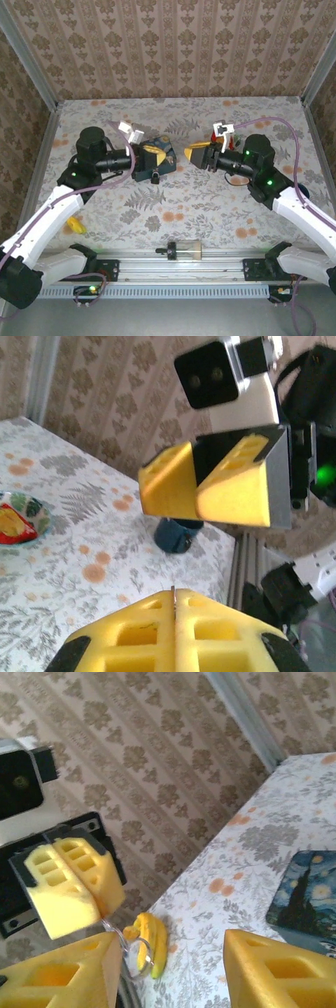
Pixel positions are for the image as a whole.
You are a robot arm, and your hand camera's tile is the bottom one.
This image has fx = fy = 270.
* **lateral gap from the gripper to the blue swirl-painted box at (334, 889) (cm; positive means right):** 20.5
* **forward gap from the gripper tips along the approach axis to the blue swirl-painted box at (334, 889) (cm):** 20.4
